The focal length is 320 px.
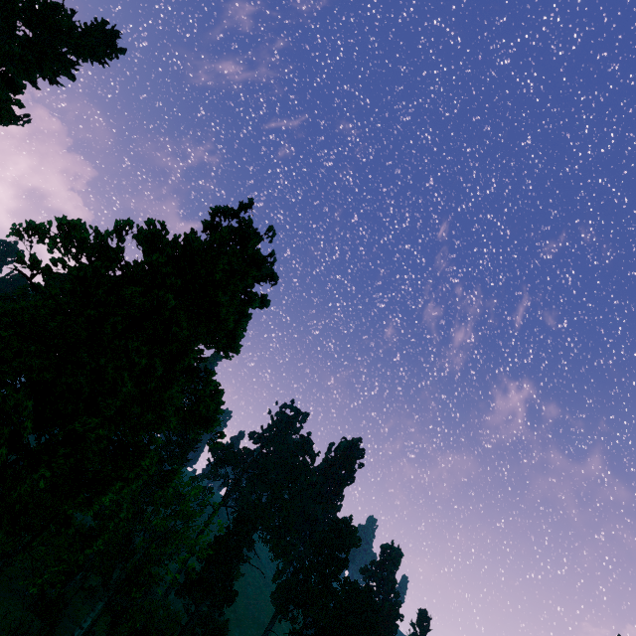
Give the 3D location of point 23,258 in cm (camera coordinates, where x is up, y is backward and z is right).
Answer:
(242, -1302, -1207)

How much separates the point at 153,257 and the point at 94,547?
1302 centimetres

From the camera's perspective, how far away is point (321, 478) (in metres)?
78.7

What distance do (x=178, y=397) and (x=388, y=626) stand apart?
9479 centimetres

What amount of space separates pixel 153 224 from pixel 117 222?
1.76 meters

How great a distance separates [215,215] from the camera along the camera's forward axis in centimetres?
1716

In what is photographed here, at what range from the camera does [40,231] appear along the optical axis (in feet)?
30.5

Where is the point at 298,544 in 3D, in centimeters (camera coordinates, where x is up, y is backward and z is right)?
(-5061, -7119, -434)

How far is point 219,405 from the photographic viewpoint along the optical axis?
821 inches

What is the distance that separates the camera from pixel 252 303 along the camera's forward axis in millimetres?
16875

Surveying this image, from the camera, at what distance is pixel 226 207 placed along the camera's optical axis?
60.5 feet

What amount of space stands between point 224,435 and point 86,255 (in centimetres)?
1402

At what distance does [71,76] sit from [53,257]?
6592 cm

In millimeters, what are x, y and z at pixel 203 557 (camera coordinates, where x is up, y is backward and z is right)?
(-32216, -42688, -15408)

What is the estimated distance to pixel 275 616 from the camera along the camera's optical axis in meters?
66.5

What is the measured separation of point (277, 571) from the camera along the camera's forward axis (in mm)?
66875

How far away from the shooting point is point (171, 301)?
1248cm
